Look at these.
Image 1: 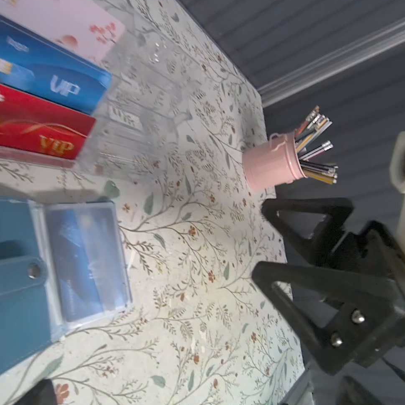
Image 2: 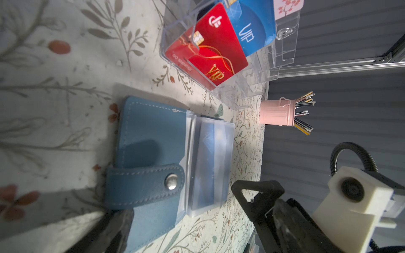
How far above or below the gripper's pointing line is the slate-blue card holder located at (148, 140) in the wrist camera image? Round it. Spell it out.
Up: four centimetres

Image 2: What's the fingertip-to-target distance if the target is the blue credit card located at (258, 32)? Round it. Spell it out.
Sixteen centimetres

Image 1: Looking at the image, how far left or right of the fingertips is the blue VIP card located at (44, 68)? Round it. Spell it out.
Left: ten centimetres

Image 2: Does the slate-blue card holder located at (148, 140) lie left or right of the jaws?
Left

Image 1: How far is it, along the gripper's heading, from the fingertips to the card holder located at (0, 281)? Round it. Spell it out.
Seven centimetres

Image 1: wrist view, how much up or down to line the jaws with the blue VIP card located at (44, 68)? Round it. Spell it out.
Up: ten centimetres

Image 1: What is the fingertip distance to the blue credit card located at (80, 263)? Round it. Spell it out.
Eighteen centimetres

